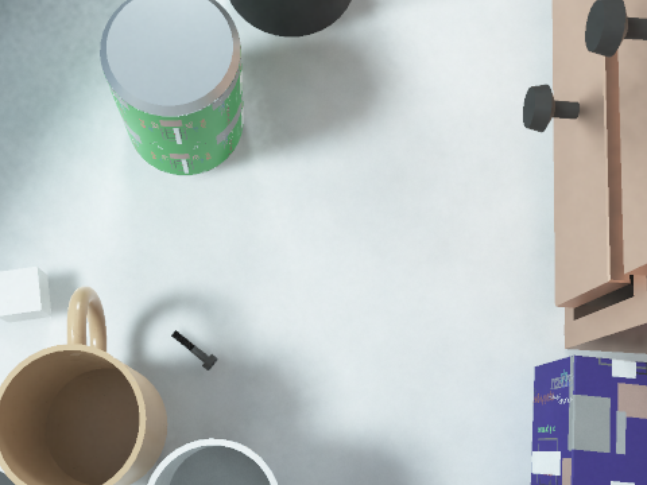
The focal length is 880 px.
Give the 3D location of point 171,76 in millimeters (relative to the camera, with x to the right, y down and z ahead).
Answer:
(-79, -86, 452)

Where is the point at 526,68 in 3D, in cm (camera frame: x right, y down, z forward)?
(13.3, -11.5, 58.9)

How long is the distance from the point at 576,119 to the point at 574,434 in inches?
7.14

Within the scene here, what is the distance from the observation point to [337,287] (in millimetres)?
546

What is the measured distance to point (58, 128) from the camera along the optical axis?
1.823 ft

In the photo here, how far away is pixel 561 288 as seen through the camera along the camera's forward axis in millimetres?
526

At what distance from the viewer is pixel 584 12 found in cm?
52.0

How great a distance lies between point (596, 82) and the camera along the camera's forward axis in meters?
0.49

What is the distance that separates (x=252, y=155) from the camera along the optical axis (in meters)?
0.56

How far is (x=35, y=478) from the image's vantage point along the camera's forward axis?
43.1 cm

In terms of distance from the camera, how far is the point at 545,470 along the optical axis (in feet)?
1.65

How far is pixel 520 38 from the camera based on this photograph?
0.59 meters

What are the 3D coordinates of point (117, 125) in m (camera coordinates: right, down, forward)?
(-0.132, -0.075, 0.559)
